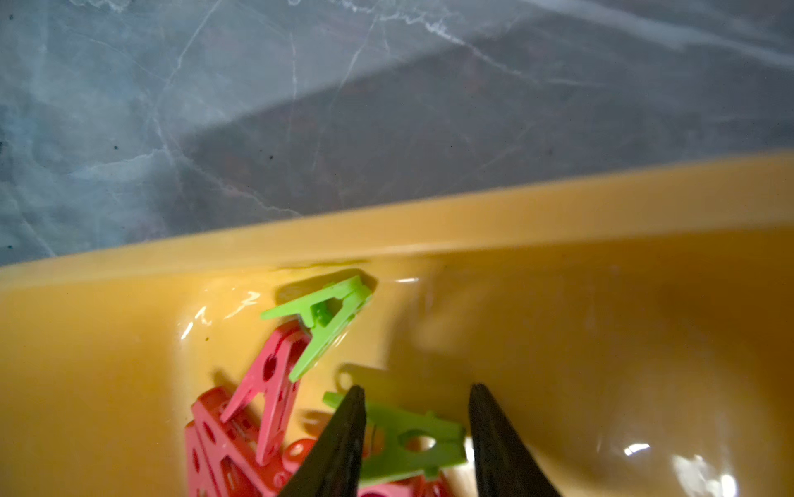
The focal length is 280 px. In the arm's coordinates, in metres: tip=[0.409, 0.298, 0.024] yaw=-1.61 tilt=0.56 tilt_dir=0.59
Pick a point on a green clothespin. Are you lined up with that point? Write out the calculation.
Green clothespin: at (412, 444)
Where the gripper would land: (416, 389)
Gap right in the image ≈ 0.000 m
Gap up in the image ≈ -0.018 m
Image right, in the arm's axes = (cos(yaw), sin(yaw)) = (cos(-1.61), sin(-1.61)) = (-0.039, -0.999)
Image up, in the arm's axes = (-sin(yaw), cos(yaw)) = (0.999, -0.039)
Move = gap right × image right + gap up × image up = 0.000 × (-0.039, -0.999) + (-0.018) × (0.999, -0.039) = (-0.018, 0.001) m
Target = tip + move = (0.409, 0.298) + (-0.018, 0.001) = (0.391, 0.299) m
Length of the move = √((-0.018)² + 0.001²) = 0.018 m
Lined up (within 0.02 m)? 0.018 < 0.02, so yes
